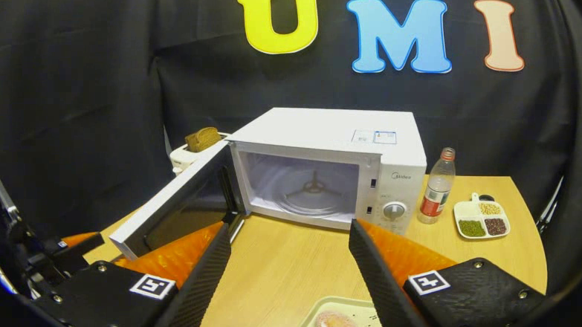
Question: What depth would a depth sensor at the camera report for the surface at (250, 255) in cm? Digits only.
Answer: 48.5

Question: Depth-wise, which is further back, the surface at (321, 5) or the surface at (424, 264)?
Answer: surface at (321, 5)

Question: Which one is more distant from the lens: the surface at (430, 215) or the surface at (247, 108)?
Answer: surface at (247, 108)

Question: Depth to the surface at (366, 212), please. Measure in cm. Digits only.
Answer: 48.7

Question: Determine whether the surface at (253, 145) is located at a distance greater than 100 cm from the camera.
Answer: no

